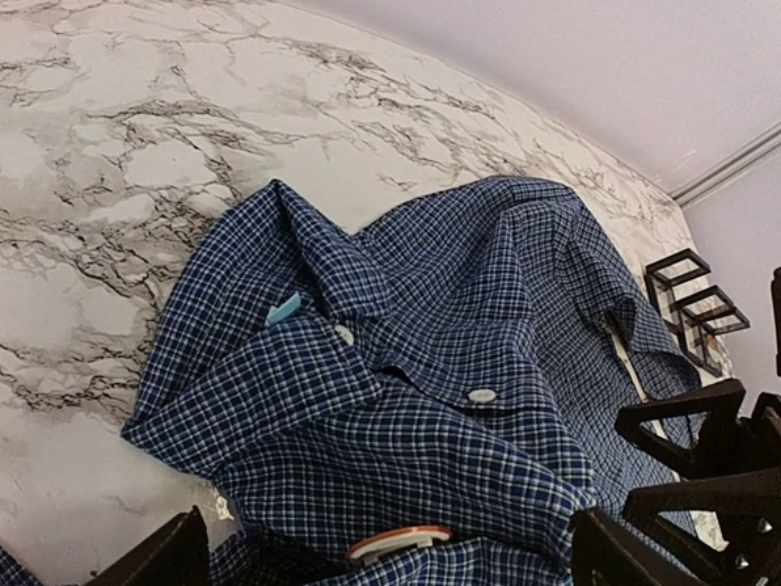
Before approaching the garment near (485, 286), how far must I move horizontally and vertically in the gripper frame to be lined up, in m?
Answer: Shift 0.067 m to the right and 0.020 m down.
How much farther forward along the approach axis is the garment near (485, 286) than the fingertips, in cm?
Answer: 21.3 cm forward.
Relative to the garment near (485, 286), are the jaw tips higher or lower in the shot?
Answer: In the shot, the jaw tips appear lower than the garment near (485, 286).
